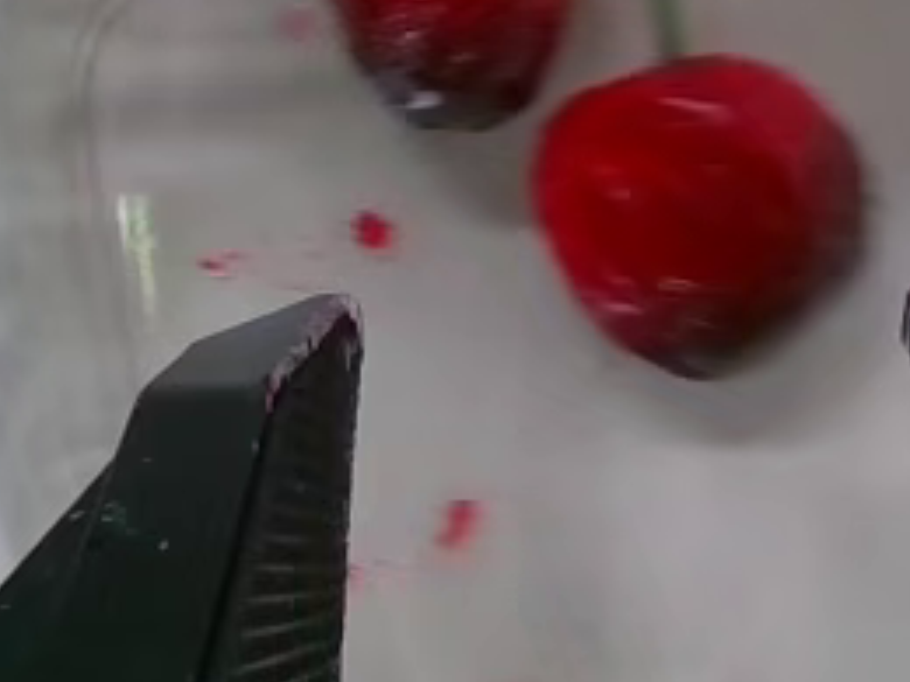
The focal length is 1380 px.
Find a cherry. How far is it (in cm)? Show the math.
Position in the image: (701, 183)
Opposite edges: (573, 285), (832, 112)
Apparent size = √((832 − 573)² + (285 − 112)²) = 311 px
Real size ≈ 3.0 cm
Distance from the camera = focal length × real size ÷ apparent size = 1380 × 3.0 ÷ 311 = 13.3 cm
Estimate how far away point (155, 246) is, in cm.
14.6
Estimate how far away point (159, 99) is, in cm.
14.5
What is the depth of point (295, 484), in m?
0.08
